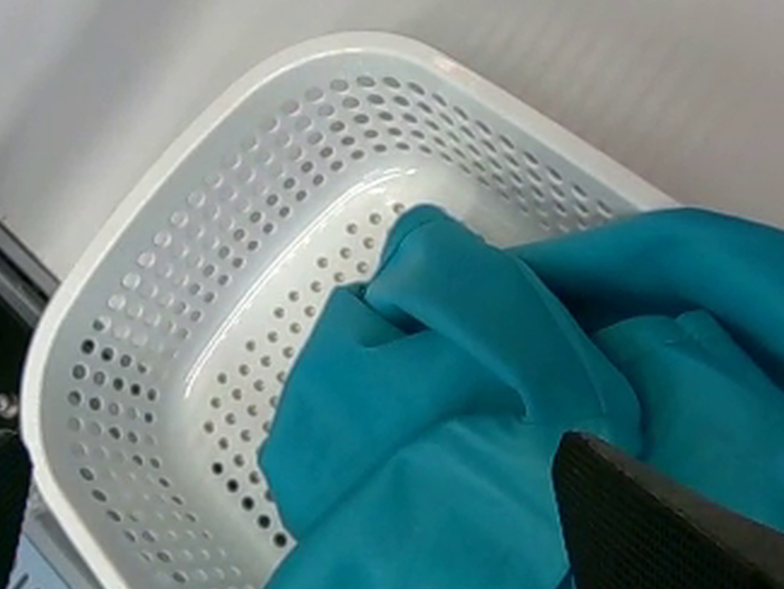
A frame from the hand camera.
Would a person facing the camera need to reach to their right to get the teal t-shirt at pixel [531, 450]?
No
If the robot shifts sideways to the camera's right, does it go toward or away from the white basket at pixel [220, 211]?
Away from
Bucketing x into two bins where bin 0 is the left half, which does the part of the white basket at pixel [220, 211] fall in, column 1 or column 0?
Column 0
